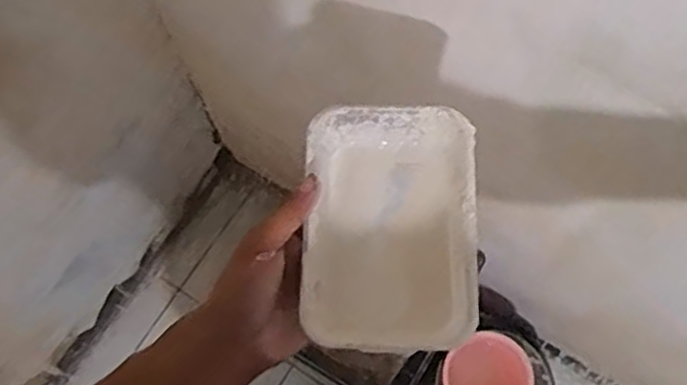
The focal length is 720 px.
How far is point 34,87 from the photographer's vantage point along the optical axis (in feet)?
2.975

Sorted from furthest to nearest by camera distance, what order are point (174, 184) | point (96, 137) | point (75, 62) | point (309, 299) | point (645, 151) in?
point (174, 184)
point (96, 137)
point (75, 62)
point (645, 151)
point (309, 299)

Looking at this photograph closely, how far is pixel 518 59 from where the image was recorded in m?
0.639

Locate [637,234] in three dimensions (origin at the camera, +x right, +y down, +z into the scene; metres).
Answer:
(0.326, 0.047, 0.799)

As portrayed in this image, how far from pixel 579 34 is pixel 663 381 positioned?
88.8 cm

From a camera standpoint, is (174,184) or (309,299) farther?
(174,184)

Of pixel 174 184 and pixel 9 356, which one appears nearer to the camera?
pixel 9 356

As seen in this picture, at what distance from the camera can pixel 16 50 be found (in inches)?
33.82

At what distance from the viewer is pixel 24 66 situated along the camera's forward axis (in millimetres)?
879

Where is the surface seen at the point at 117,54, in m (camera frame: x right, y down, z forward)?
(-0.318, -0.194, 1.015)

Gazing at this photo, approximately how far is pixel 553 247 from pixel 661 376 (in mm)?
468

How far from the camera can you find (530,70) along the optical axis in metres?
0.643

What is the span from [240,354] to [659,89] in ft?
1.261

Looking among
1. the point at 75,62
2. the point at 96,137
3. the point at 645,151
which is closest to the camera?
the point at 645,151

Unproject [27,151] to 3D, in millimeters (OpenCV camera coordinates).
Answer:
(-419, -55, 954)

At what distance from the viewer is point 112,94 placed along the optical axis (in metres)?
1.061

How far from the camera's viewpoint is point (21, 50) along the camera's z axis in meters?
0.865

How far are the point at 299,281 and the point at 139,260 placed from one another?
1.018m

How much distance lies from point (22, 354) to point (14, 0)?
0.667 metres

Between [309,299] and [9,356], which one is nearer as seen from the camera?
[309,299]

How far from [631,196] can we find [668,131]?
127 mm

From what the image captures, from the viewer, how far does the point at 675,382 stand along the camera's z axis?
1.221m

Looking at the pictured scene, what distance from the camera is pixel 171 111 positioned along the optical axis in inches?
49.77
